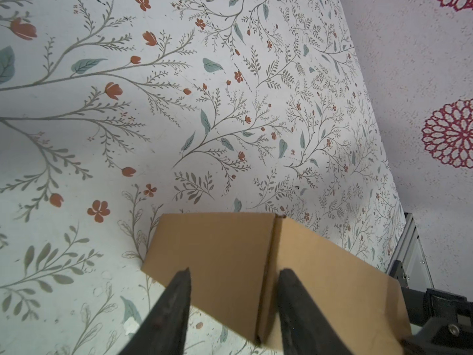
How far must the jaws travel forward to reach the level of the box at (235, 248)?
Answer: 0.7 inches
